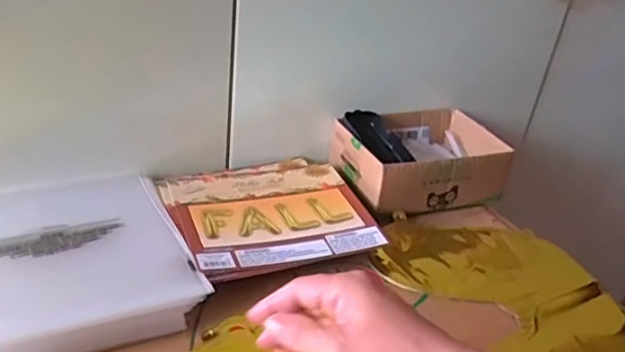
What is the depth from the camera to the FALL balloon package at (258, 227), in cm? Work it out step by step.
Edges: (156, 187), (387, 241)
True size parallel to the image plane ≈ 24.9 cm
Size in pixels = √((387 - 156)² + (241 - 187)²) = 237 px
Focal length ≈ 590 px
Distance from the camera = focal length × true size / size in pixels = 590 × 24.9 / 237 = 62.0 cm
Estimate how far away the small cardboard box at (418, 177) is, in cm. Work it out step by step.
Edges: (333, 165), (513, 148)
True size parallel to the image plane ≈ 22.5 cm
Size in pixels = √((513 - 333)² + (165 - 148)²) = 181 px
Distance from the camera = focal length × true size / size in pixels = 590 × 22.5 / 181 = 73.3 cm
